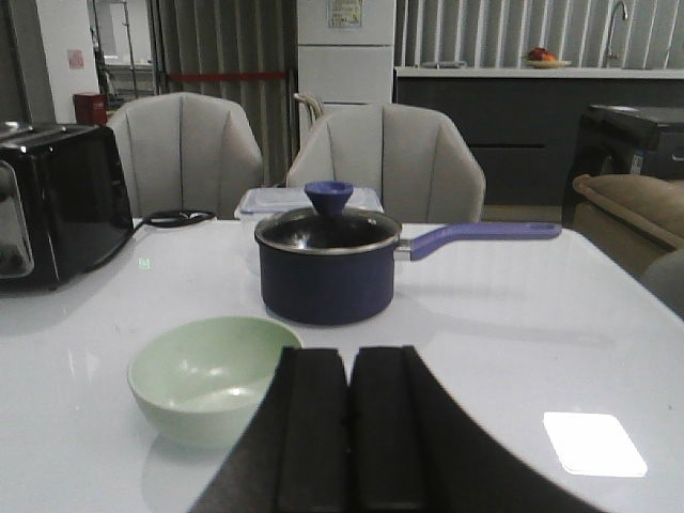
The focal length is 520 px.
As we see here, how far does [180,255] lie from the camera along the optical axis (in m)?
0.81

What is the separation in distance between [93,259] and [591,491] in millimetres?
648

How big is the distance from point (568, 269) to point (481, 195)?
0.47 meters

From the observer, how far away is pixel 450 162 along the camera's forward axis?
4.173 feet

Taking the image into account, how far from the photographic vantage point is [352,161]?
4.347ft

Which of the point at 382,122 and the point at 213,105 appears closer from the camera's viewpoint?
the point at 382,122

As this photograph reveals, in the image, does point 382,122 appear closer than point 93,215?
No

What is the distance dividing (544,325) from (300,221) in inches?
12.43

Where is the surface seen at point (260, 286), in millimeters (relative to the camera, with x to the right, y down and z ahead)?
(-106, 58, 711)

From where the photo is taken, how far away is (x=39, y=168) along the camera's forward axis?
615 millimetres

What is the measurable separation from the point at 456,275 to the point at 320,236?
0.23 metres

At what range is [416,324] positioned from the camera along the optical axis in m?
0.62

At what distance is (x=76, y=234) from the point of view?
2.270ft

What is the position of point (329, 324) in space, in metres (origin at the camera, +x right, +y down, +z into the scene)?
(-0.010, 0.092, 0.604)

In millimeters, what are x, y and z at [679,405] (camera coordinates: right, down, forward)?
(306, 145, 477)

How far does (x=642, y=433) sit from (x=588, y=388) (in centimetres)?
6.5

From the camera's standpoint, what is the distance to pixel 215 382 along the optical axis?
50.4 centimetres

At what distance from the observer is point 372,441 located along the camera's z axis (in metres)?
0.09

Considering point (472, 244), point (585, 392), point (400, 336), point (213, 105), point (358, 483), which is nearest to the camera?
point (358, 483)

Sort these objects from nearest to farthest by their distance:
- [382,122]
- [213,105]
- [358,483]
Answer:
[358,483], [382,122], [213,105]

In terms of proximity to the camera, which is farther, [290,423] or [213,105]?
[213,105]

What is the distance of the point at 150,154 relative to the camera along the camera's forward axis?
4.733ft

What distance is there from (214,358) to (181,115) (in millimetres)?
1109
